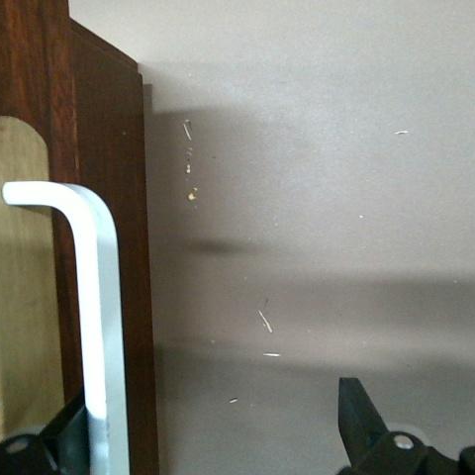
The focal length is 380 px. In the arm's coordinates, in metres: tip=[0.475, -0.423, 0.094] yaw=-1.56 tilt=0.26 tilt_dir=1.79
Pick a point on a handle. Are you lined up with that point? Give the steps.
Handle: pixel (100, 316)
Where the gripper would land: (273, 311)
Error right in the image ≈ -0.026 m
Error up in the image ≈ 0.045 m
Image right, in the arm's axes = (cos(yaw), sin(yaw)) = (cos(-1.56), sin(-1.56)) = (0.011, -1.000)
Image up, in the arm's axes = (-sin(yaw), cos(yaw)) = (1.000, 0.011)
Move = error right × image right + error up × image up = -0.026 × (0.011, -1.000) + 0.045 × (1.000, 0.011) = (0.045, 0.026) m
Target = tip + move = (0.475, -0.423) + (0.045, 0.026) = (0.520, -0.397) m
Length of the move = √(0.045² + 0.026²) = 0.052 m
Lined up (within 0.02 m)? 0.052 ≥ 0.02, so no
